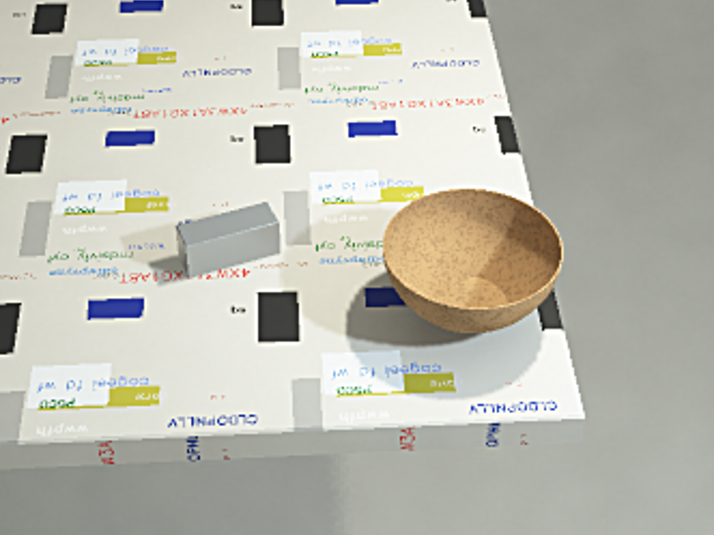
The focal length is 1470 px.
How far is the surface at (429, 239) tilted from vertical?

35 deg

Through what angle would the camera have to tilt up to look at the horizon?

43 deg

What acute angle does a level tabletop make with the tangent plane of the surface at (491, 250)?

48 deg

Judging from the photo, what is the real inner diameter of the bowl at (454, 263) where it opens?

0.131 m

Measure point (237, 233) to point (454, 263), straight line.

0.172 m

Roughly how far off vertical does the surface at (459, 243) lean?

41 deg

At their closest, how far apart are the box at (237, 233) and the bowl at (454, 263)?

0.095 m

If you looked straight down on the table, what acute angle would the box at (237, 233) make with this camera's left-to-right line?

23 deg

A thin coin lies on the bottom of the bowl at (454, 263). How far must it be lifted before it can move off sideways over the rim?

0.059 m

